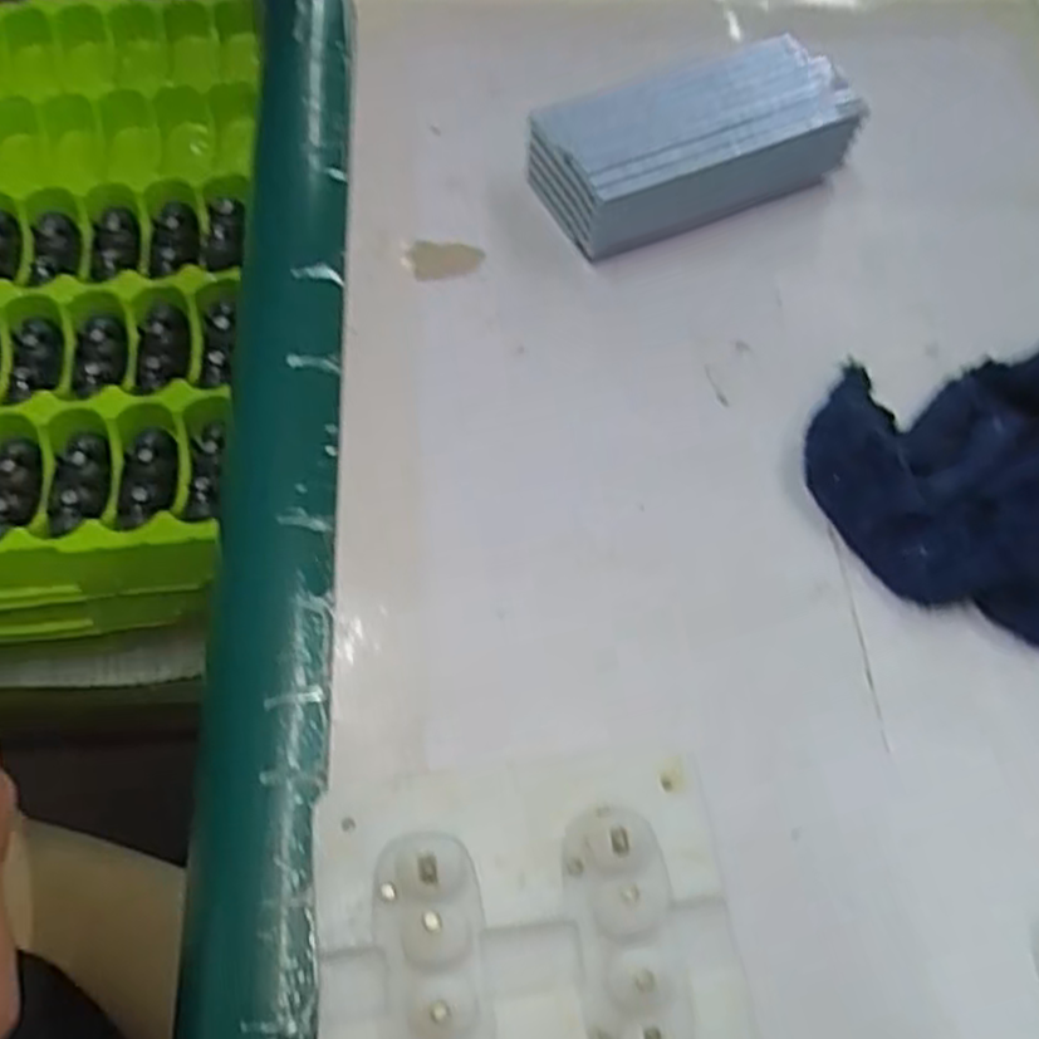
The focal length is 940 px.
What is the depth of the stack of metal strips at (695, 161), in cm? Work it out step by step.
Edge pixels: (536, 197), (855, 90)
Actual size ≈ 12.8 cm
Size in pixels = √((855 - 536)² + (197 - 90)²) = 336 px
Distance = focal length · actual size / size in pixels = 940 · 12.8 / 336 = 35.8 cm
